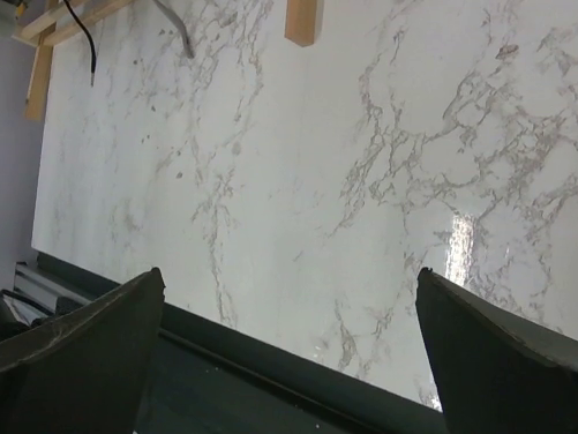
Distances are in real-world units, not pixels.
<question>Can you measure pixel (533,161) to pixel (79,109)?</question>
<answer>around 0.641 m</answer>
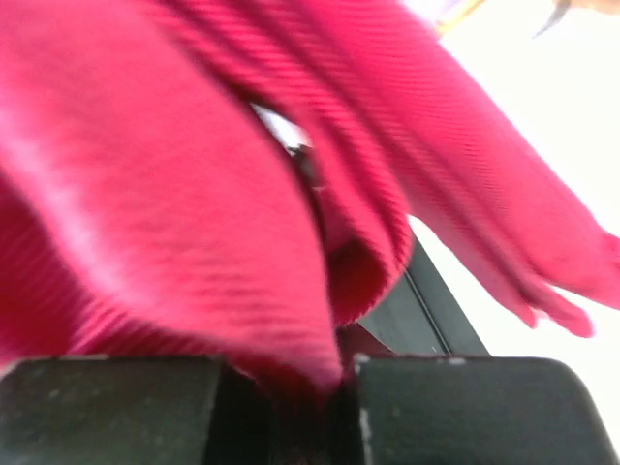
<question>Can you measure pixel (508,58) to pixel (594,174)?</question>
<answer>around 0.263 m</answer>
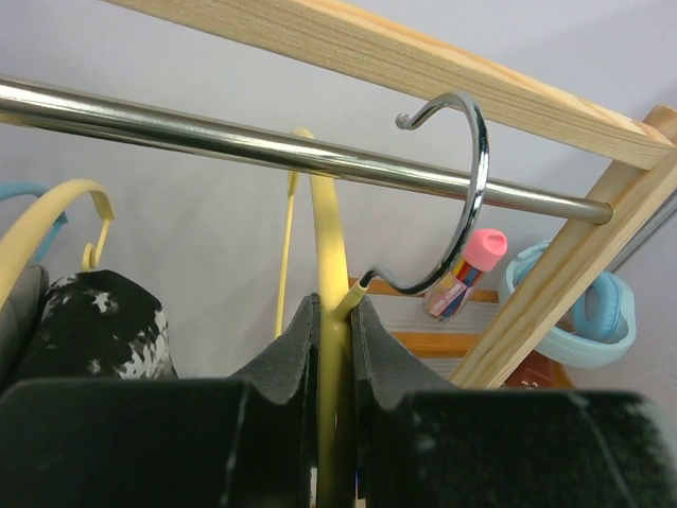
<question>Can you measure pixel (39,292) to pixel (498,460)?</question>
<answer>around 0.294 m</answer>
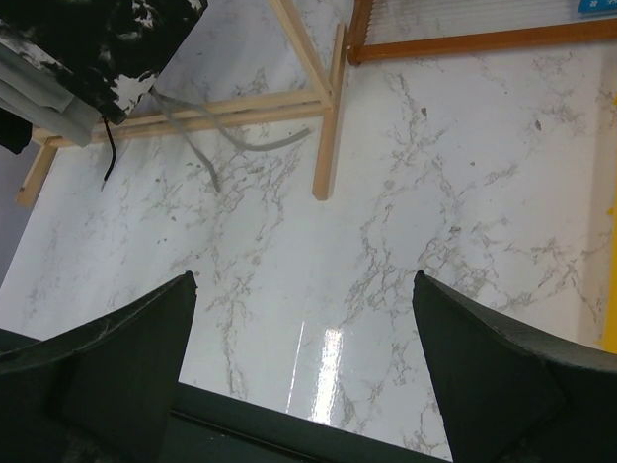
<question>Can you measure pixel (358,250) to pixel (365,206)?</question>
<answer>around 0.056 m</answer>
